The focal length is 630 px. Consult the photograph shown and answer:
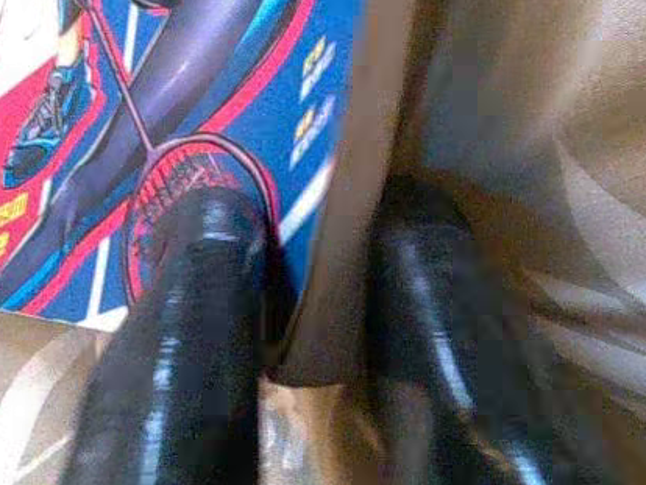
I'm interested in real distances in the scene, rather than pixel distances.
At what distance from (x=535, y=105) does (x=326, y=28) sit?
3.0 centimetres

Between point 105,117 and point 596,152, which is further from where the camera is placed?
point 105,117

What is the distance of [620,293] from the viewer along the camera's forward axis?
0.08 metres

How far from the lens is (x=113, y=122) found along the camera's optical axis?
0.449 feet

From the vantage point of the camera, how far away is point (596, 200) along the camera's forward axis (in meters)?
0.08

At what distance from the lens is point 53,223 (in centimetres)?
15.0

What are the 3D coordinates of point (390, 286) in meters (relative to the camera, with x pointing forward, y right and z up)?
(0.077, 0.008, -0.005)

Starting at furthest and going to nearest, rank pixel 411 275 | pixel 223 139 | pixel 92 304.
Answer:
pixel 92 304 > pixel 223 139 > pixel 411 275

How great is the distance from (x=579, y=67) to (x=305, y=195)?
0.124 ft

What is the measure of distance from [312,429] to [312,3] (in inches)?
2.43

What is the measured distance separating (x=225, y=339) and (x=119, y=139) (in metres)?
0.09

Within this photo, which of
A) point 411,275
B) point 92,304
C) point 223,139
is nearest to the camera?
point 411,275

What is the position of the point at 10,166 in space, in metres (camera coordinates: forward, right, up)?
(0.168, -0.087, 0.021)

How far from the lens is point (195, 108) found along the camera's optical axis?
0.11m

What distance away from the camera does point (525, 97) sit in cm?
8.1

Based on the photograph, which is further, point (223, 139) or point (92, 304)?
point (92, 304)

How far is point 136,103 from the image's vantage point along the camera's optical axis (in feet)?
0.42

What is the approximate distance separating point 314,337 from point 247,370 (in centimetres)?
2.3

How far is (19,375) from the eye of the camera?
0.490ft

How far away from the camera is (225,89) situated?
4.12 inches

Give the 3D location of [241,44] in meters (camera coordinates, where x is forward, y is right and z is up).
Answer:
(0.103, -0.014, 0.033)
